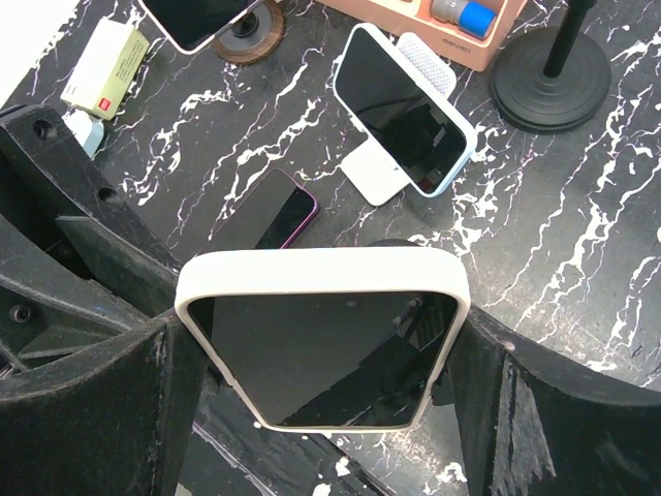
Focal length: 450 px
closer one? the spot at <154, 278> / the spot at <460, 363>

The spot at <460, 363>.

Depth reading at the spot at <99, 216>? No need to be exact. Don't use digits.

Eighteen centimetres.

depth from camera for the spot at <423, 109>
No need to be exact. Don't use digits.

Thirty-five centimetres.

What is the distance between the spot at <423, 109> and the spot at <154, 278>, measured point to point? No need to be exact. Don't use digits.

Twenty-six centimetres.

